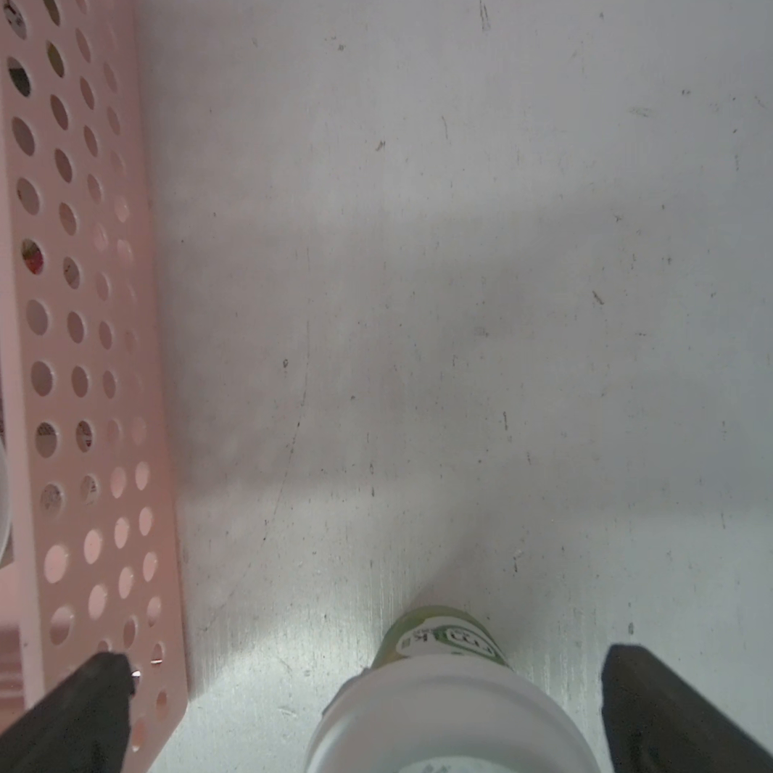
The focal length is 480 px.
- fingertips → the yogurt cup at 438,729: 21 mm
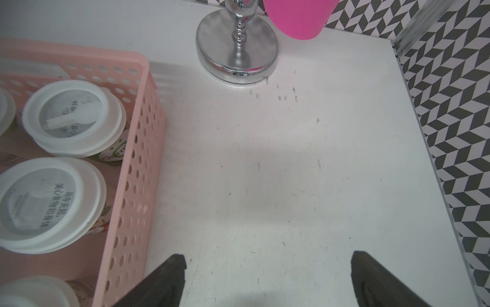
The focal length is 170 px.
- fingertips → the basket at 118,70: 229 mm
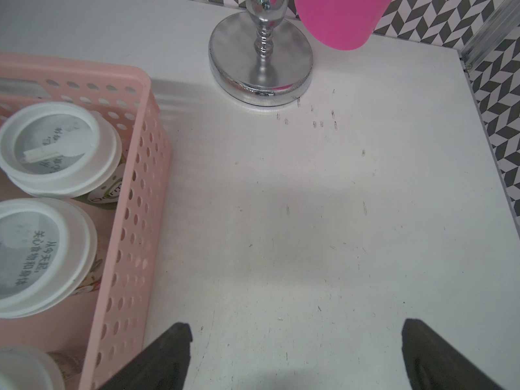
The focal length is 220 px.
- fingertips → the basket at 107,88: 232 mm
